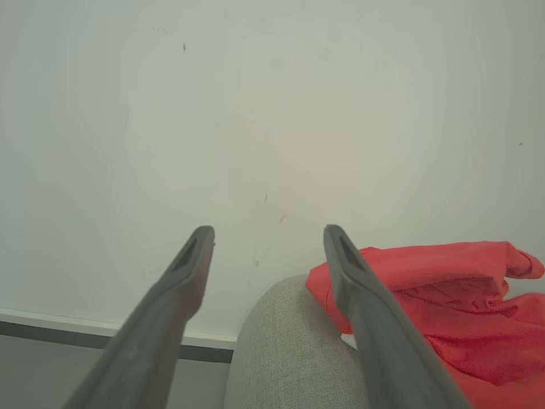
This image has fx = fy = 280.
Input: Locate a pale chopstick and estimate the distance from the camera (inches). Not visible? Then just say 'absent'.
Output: absent
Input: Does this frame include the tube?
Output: No.
